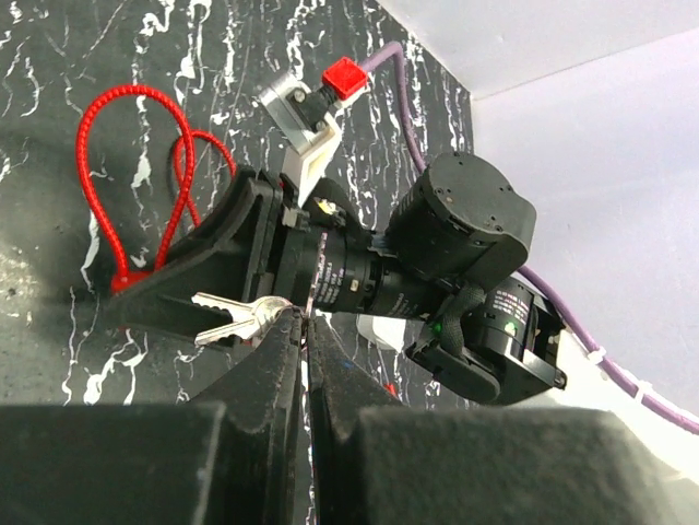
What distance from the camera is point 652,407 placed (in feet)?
1.06

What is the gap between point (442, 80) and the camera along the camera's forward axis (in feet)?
2.87

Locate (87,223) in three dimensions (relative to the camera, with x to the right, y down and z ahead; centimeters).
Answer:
(-17.9, -2.7, 30.9)

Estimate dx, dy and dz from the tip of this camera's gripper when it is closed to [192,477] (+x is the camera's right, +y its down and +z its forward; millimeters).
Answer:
(4, -5, -118)

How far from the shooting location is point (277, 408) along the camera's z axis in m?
0.07

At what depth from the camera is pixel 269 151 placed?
1.535ft

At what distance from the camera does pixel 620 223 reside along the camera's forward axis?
0.84m

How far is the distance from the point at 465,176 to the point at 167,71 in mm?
268

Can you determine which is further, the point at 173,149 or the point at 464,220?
the point at 173,149

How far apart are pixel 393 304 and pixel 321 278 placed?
52mm

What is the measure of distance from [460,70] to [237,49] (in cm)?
57.8

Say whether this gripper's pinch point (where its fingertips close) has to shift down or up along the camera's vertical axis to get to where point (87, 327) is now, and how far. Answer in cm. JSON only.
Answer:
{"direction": "down", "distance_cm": 2.4}

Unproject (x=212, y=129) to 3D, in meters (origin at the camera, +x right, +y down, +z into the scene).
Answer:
(-0.122, -0.118, 0.411)

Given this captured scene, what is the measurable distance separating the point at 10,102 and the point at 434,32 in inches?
26.80

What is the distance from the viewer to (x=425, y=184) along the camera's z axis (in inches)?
9.65

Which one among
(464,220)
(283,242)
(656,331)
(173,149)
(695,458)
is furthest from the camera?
(656,331)

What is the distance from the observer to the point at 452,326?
28.9cm

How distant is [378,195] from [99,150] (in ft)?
1.25

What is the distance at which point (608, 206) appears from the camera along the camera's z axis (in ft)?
2.80

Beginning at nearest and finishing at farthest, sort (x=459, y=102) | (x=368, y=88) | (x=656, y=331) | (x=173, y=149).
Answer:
(x=173, y=149), (x=368, y=88), (x=656, y=331), (x=459, y=102)

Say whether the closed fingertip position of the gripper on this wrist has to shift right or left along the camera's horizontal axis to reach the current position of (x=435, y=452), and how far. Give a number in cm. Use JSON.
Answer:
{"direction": "right", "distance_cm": 2.1}

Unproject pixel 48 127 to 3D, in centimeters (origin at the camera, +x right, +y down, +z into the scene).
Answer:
(-19.8, -8.9, 29.4)

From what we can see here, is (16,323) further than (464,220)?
Yes

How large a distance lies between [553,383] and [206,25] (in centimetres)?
40.1

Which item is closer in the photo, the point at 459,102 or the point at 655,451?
the point at 655,451

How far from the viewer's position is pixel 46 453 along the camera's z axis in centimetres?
3.0

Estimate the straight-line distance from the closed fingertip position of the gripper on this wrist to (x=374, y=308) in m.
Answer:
0.15
